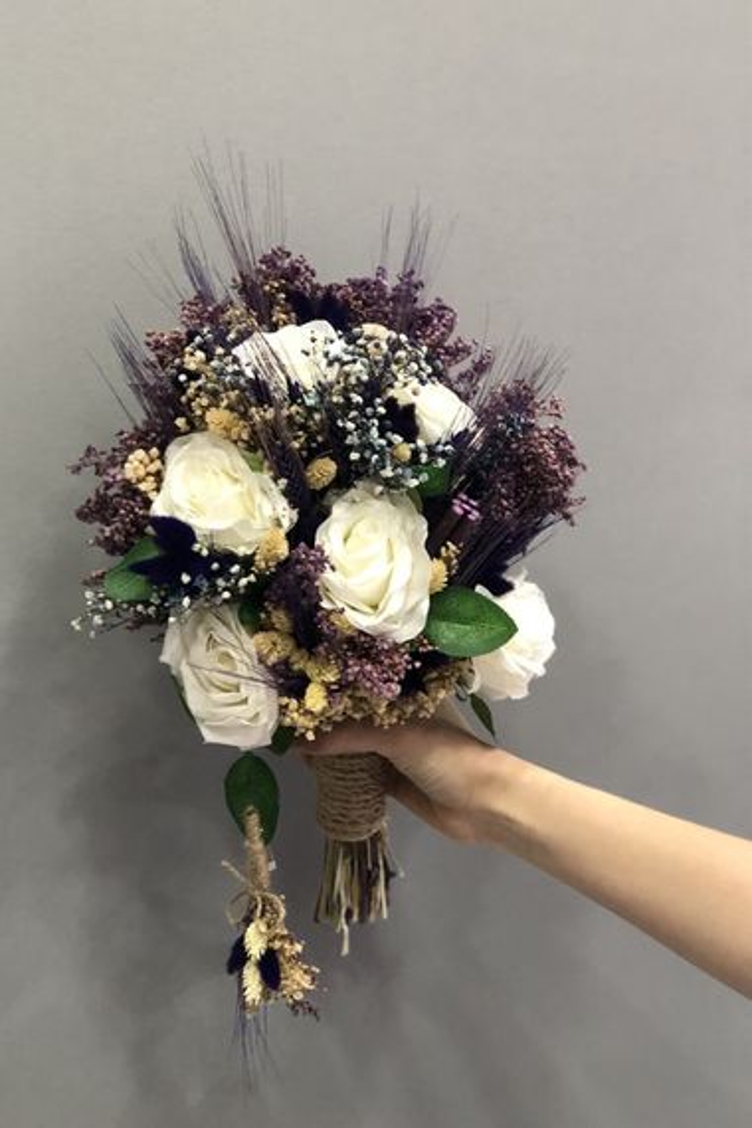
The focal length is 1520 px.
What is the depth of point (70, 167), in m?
0.90
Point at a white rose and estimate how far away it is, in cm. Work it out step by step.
Position in the image: (376, 563)
Endpoints: (361, 485), (396, 642)
Size in pixels = √((396 − 361)² + (642 − 485)²) = 161 px
Real size ≈ 8.4 cm
Depth = focal length × real size / size in pixels = 1520 × 8.4 / 161 = 79.3 cm
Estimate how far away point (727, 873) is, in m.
0.84
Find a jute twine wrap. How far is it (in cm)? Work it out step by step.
Position in the image: (351, 794)
Endpoints: (349, 842), (353, 752)
Size in pixels = √((353 − 349)² + (842 − 752)²) = 90 px
Real size ≈ 5.5 cm
Depth = focal length × real size / size in pixels = 1520 × 5.5 / 90 = 92.9 cm
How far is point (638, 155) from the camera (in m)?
0.99
